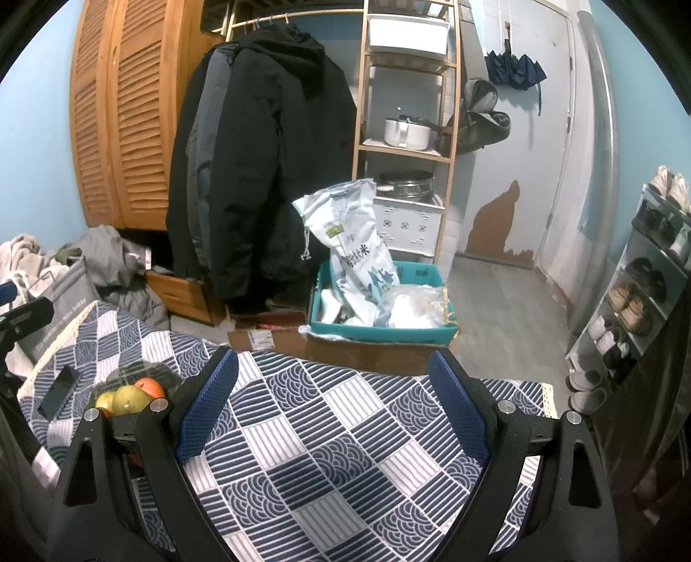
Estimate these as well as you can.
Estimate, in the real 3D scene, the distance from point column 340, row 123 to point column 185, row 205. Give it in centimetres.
52.6 cm
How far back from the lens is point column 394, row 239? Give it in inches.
31.3 in
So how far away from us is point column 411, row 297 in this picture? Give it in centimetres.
61.8 cm
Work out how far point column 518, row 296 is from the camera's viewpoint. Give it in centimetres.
128.6 cm
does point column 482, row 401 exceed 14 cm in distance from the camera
nope
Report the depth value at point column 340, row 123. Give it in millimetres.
737 mm
